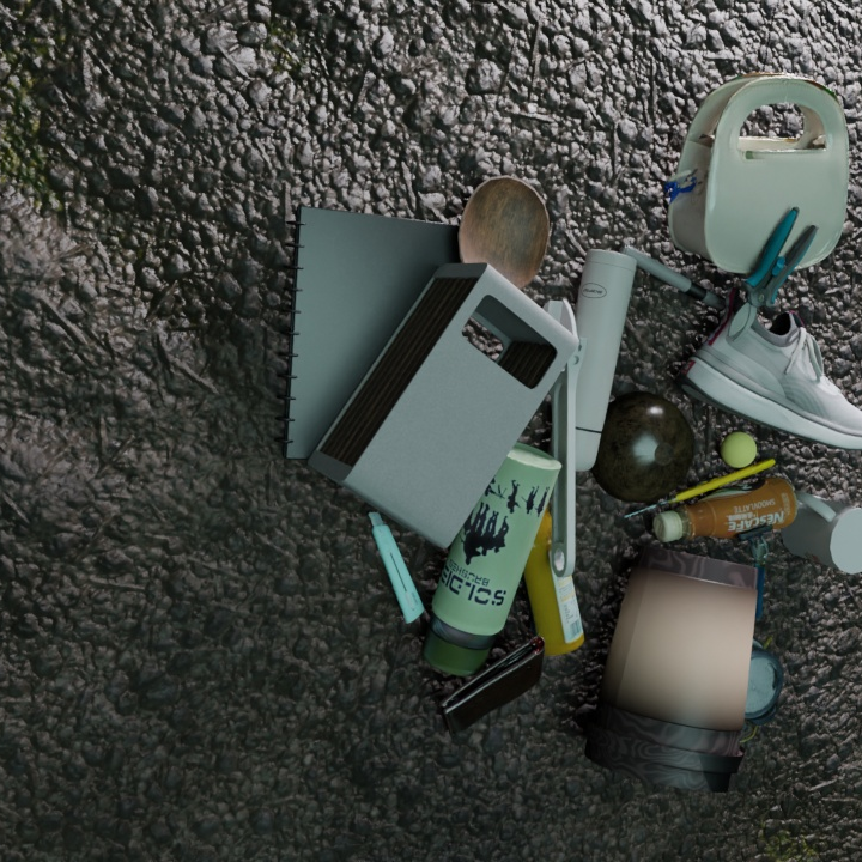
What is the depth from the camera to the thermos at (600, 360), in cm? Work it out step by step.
Edge pixels: (620, 252), (576, 470)
Real size parallel to the image plane ≈ 22.8 cm
Size in pixels = sqrt((620 - 576)^2 + (470 - 252)^2) = 222 px
Focal length ≈ 1100 px
Depth = focal length * real size / size in pixels = 1100 * 22.8 / 222 = 113.0 cm
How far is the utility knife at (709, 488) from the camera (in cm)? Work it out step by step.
Edge pixels: (624, 517), (776, 462)
Real size parallel to the image plane ≈ 18.0 cm
Size in pixels = sqrt((776 - 624)^2 + (517 - 462)^2) = 162 px
Depth = focal length * real size / size in pixels = 1100 * 18.0 / 162 = 122.2 cm
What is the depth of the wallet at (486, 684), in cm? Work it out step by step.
Edge pixels: (443, 720), (544, 655)
Real size parallel to the image plane ≈ 12.1 cm
Size in pixels = sqrt((544 - 443)^2 + (720 - 655)^2) = 120 px
Depth = focal length * real size / size in pixels = 1100 * 12.1 / 120 = 110.9 cm
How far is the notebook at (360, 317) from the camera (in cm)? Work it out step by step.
Edge pixels: (319, 209), (306, 459)
Real size parallel to the image plane ≈ 23.8 cm
Size in pixels = sqrt((319 - 306)^2 + (459 - 209)^2) = 250 px
Depth = focal length * real size / size in pixels = 1100 * 23.8 / 250 = 104.7 cm
